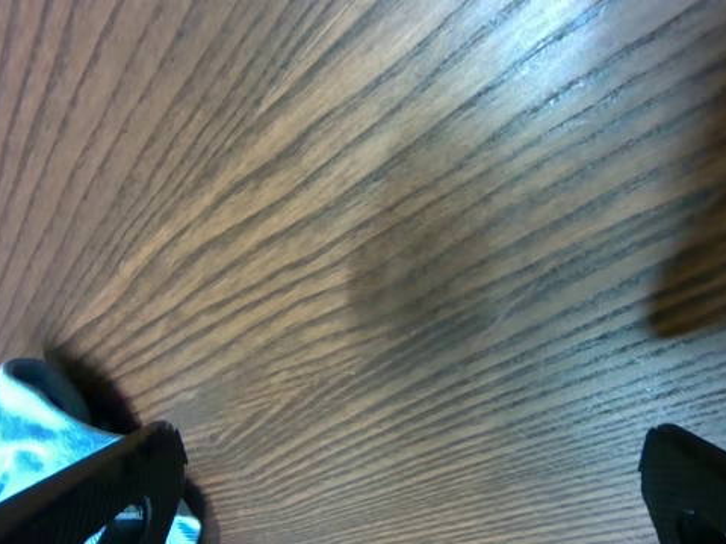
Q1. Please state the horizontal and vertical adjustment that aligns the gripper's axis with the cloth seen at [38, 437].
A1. left: 0.162 m, down: 0.082 m

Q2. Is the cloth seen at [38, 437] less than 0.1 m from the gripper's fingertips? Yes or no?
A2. no

